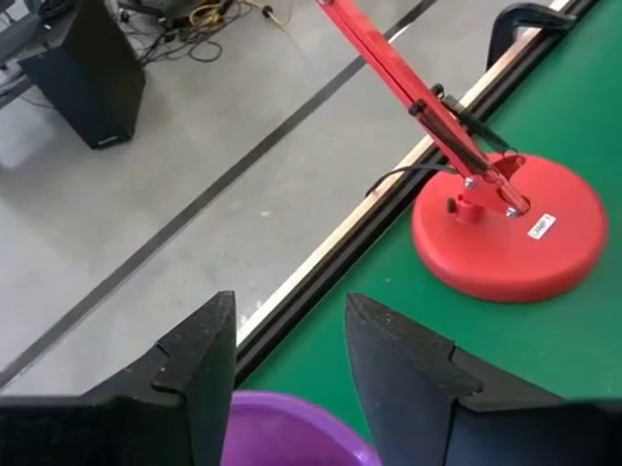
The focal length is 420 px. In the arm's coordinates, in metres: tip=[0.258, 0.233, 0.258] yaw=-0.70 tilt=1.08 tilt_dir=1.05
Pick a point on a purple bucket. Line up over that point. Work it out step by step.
Purple bucket: at (285, 432)
Where the gripper would land: (359, 435)
Gap right in the image ~ -0.043 m
Gap up in the image ~ 0.012 m
Image right, in the arm's axes = (cos(yaw), sin(yaw)) = (cos(-0.70), sin(-0.70)) = (0.765, -0.644)
Image up, in the arm's axes = (-sin(yaw), cos(yaw)) = (0.644, 0.765)
Move = gap right * image right + gap up * image up = -0.043 * (0.765, -0.644) + 0.012 * (0.644, 0.765) = (-0.025, 0.037) m
New position = tip + move = (0.258, 0.233) + (-0.025, 0.037) = (0.233, 0.270) m
Length of the move = sqrt((-0.025)**2 + 0.037**2) = 0.045 m
Already lined up (within 0.02 m)? 0.045 >= 0.02, so no
